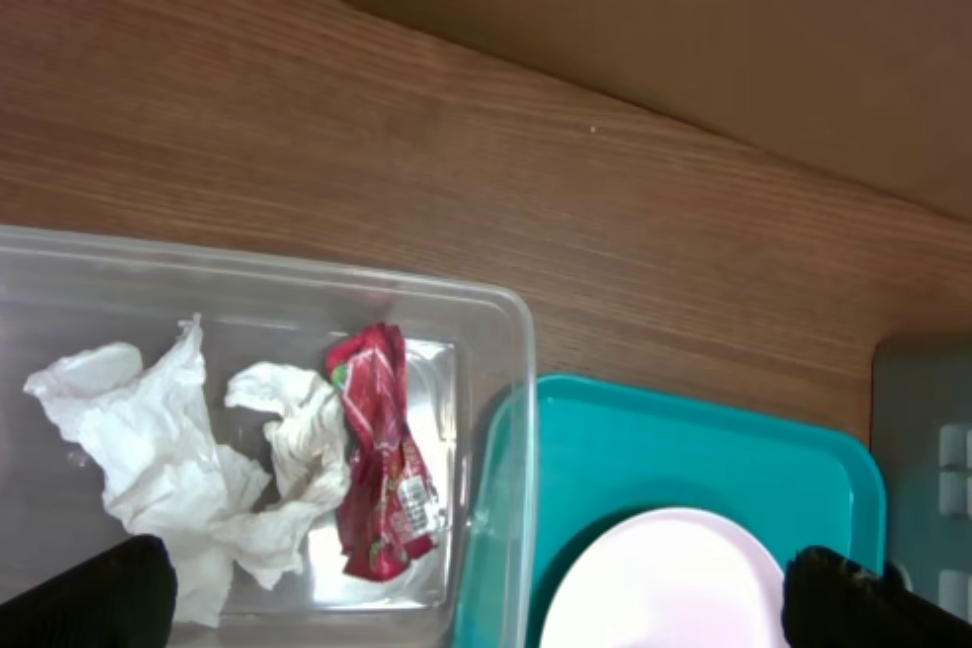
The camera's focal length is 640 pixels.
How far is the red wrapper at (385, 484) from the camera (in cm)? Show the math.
Physical span ≈ 13.3 cm
Endpoints: (374, 327), (392, 577)
Span in pixels = √((392 − 374)² + (577 − 327)²) = 251 px
Distance = focal length × physical span ÷ span in pixels = 640 × 13.3 ÷ 251 = 33.9 cm
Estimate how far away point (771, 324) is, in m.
0.483
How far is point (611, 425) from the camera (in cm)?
43.0
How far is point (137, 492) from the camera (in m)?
0.314
